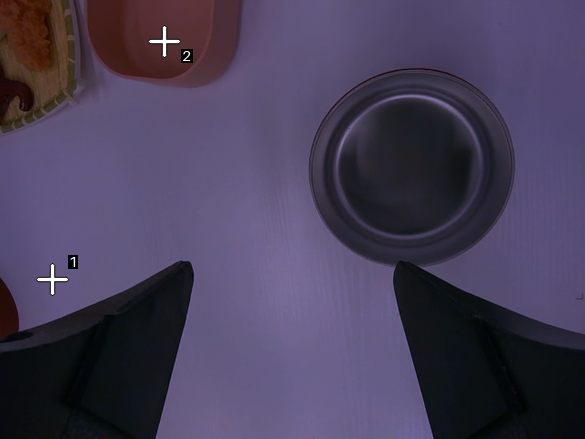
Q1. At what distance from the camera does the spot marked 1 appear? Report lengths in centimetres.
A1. About 36.8 cm.

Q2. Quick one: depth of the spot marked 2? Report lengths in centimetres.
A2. About 27.6 cm.

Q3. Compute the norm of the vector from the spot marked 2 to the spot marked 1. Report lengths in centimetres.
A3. About 26.7 cm.

